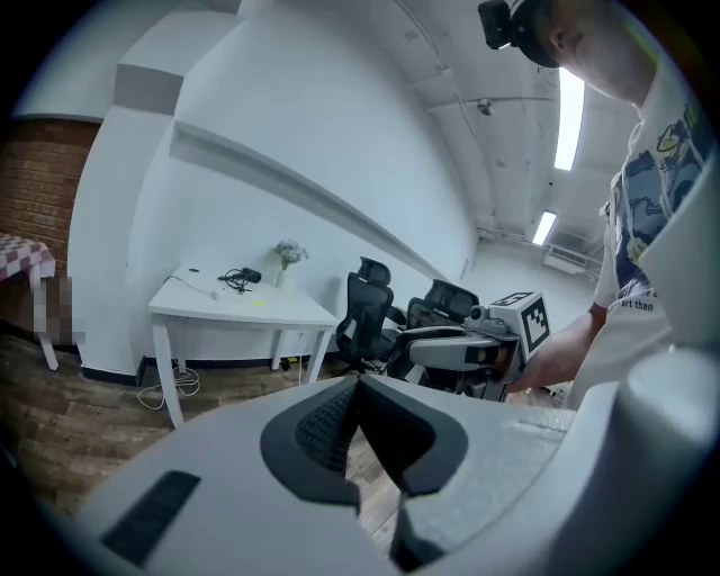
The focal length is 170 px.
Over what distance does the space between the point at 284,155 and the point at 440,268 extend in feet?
9.037

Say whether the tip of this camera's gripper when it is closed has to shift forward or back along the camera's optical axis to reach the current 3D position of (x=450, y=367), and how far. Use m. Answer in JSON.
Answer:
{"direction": "forward", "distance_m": 0.055}

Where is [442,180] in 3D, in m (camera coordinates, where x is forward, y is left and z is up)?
(2.114, -1.215, 1.582)

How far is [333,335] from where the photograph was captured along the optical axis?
5.806 feet

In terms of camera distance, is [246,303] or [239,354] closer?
[246,303]

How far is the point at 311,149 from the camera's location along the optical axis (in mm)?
917

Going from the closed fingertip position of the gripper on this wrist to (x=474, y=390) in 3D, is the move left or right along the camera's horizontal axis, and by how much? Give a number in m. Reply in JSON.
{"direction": "right", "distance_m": 0.141}

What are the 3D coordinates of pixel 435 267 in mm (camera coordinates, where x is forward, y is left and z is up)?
(2653, -1251, 342)

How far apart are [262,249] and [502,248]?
5332 millimetres

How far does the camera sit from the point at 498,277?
12.155ft

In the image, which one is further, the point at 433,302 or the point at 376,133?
the point at 376,133

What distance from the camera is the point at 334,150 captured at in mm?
1024

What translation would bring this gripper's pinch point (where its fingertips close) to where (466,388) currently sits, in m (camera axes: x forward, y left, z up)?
(0.089, -0.143, -0.091)

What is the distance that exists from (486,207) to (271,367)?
175.47 inches

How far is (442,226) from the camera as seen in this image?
2.452 meters

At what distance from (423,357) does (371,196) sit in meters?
1.491

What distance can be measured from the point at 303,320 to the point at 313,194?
3.212ft

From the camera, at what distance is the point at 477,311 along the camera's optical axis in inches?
8.62

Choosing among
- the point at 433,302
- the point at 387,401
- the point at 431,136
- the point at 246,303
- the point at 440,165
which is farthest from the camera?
the point at 440,165

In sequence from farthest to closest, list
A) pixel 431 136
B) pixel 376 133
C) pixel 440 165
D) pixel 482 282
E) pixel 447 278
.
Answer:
pixel 482 282 → pixel 447 278 → pixel 440 165 → pixel 431 136 → pixel 376 133

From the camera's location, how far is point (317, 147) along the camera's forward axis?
94.3 centimetres

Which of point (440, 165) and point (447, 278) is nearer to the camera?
point (440, 165)

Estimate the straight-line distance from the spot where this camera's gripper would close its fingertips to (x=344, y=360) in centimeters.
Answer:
189.3

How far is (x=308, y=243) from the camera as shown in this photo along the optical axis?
1.303 m

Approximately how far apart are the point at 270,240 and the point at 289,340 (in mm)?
893

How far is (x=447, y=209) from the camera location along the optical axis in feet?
7.916

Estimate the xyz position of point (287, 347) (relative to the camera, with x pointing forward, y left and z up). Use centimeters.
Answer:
(146.0, 67.1, -54.9)
